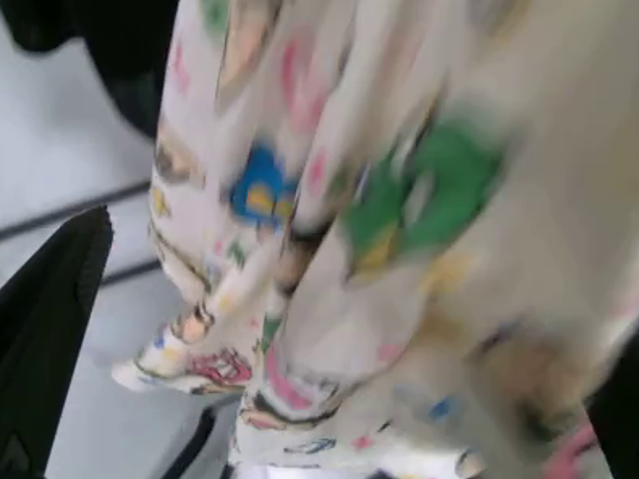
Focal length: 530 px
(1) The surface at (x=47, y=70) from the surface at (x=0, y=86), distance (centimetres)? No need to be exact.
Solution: 10
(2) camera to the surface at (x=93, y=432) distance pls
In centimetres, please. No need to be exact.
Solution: 76
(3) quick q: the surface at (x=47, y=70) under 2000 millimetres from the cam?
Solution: yep
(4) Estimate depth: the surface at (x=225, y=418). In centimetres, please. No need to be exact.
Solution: 80
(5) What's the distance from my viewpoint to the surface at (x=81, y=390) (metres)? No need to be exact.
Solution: 0.79
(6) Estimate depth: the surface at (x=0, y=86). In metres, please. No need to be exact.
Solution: 0.99
